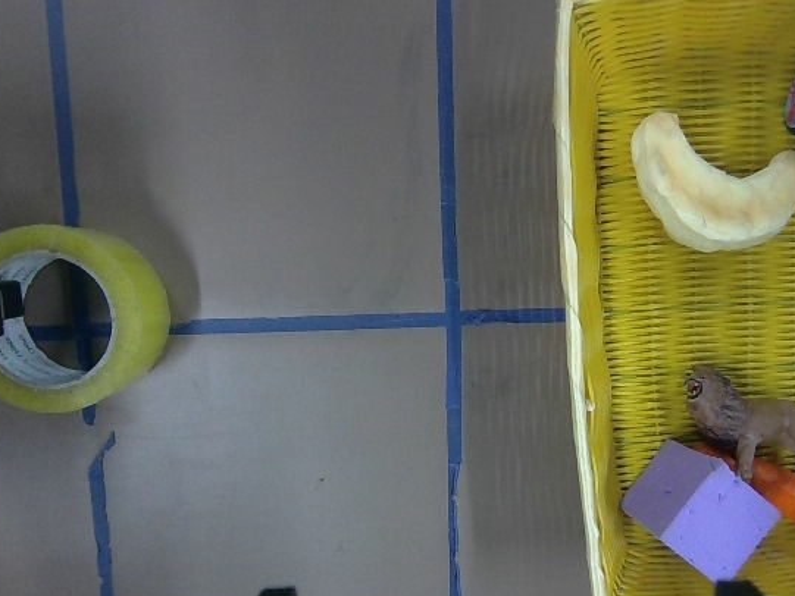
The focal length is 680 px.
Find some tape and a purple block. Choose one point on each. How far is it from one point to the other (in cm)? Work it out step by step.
Tape: at (15, 370), depth ≈ 40.7 cm
Purple block: at (688, 498), depth ≈ 40.8 cm
Offset in the image plane ≈ 41.0 cm
Depth offset = 40.8 - 40.7 = 0.1 cm
Total distance = sqrt(offset in the image plane^2 + depth offset^2) = sqrt(41.0^2 + 0.1^2) = 41.0 cm
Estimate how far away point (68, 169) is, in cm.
43.1
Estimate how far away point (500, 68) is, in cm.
43.6
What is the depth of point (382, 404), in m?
0.46
